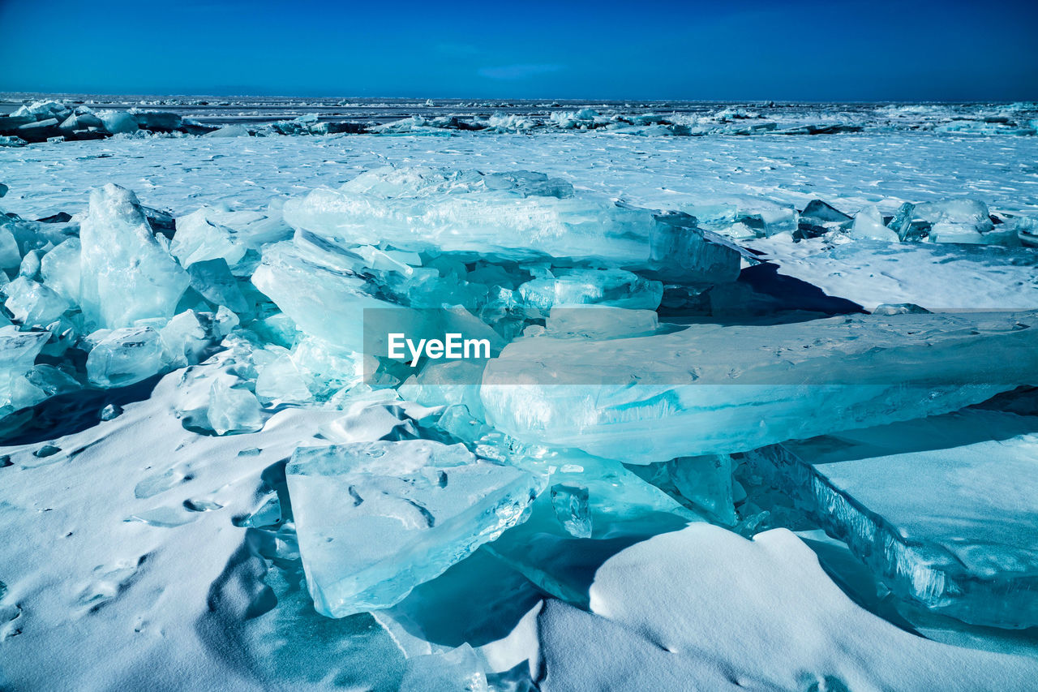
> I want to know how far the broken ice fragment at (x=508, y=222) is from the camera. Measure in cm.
299.1 cm.
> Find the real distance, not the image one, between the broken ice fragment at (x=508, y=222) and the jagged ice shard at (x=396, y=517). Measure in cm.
158.7 cm.
